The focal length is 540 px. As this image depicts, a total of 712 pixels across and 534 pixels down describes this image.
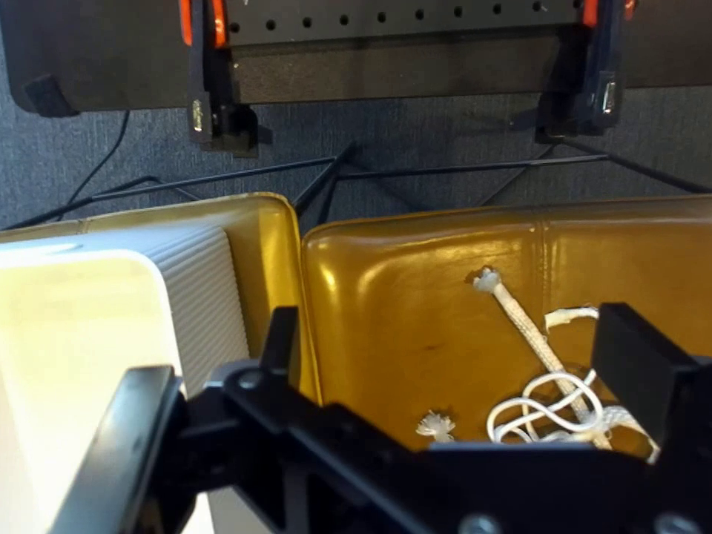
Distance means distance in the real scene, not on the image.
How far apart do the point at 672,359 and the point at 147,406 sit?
0.116 meters

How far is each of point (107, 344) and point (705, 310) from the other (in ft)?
1.901

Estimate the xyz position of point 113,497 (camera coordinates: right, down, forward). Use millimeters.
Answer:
(-37, 35, 82)

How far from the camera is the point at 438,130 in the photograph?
1.131 m

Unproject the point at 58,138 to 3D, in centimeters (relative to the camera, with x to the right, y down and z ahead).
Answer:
(-70.0, -30.3, 128.0)

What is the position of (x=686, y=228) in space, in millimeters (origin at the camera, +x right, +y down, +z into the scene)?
(299, -35, 495)

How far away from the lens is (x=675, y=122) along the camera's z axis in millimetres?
1067

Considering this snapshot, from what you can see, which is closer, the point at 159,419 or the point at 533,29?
the point at 159,419

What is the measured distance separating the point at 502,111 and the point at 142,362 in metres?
0.867

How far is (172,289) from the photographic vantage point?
14.14 inches

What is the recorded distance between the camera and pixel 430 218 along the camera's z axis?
52.6cm

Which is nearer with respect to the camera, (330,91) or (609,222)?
(330,91)

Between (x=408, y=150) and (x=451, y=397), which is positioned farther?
(x=408, y=150)

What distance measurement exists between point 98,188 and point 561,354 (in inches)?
45.21

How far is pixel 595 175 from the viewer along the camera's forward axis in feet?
3.648

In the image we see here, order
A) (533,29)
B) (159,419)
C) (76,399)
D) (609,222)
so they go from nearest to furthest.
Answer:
1. (159,419)
2. (533,29)
3. (609,222)
4. (76,399)

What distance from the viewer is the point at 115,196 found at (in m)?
1.273

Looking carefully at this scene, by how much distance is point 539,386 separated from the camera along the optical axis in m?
0.535

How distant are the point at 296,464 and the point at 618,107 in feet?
1.055

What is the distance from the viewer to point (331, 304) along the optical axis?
0.520m

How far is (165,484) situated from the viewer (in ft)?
0.332

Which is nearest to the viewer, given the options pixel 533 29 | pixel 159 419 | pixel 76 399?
pixel 159 419

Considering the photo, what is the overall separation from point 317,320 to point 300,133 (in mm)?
728
